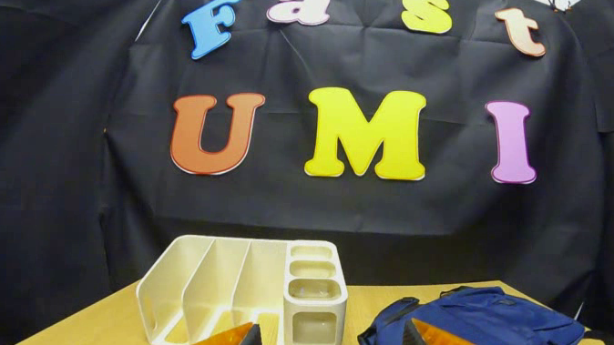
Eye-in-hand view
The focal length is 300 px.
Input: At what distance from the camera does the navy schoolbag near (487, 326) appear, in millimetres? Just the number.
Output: 328
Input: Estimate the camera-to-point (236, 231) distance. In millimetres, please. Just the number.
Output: 809
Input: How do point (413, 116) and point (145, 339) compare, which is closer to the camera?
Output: point (145, 339)
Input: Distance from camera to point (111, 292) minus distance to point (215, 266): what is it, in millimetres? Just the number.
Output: 205
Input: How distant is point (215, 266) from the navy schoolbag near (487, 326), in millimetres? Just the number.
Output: 543
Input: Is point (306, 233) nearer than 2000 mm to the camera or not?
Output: yep
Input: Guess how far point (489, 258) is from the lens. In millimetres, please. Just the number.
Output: 716
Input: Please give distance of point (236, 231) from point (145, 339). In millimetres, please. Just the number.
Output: 467
